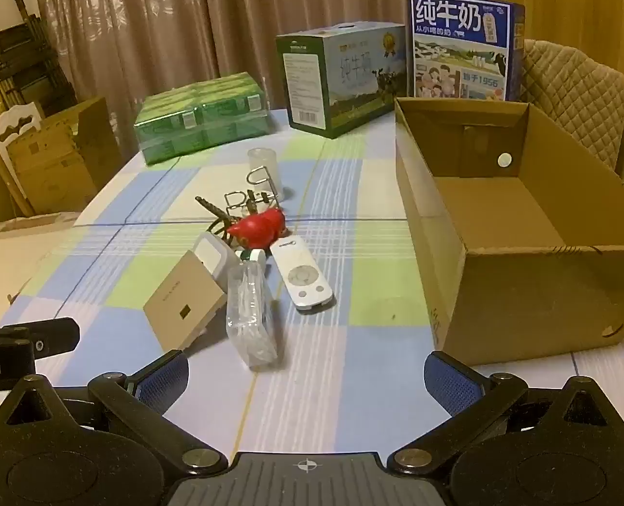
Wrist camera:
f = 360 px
**Question:** closer to camera: the spot at 509,38 or the spot at 40,384?
**Answer:** The spot at 40,384 is closer.

**Question:** Is the spot at 102,159 nearer the camera than the spot at 344,159, or is it the reverse?
**Answer:** Should be the spot at 344,159.

**Question:** The spot at 344,159 to the spot at 40,384, how far? Roughly is fine.
**Answer:** About 0.6 m, straight-line.

**Question:** From the camera, how far is the spot at 126,7? Roughly is fine.
**Answer:** Estimated at 1.3 m.

**Question:** depth of the spot at 55,98
Roughly is fine.
**Answer:** Roughly 1.5 m from the viewpoint.

**Question:** I'm wondering how far the spot at 403,13 is from the spot at 509,38. Roughly is fine.
**Answer:** Close to 1.0 m.

**Question:** Depth reading at the spot at 403,13? Roughly is fine.
**Answer:** It's roughly 1.3 m from the lens.

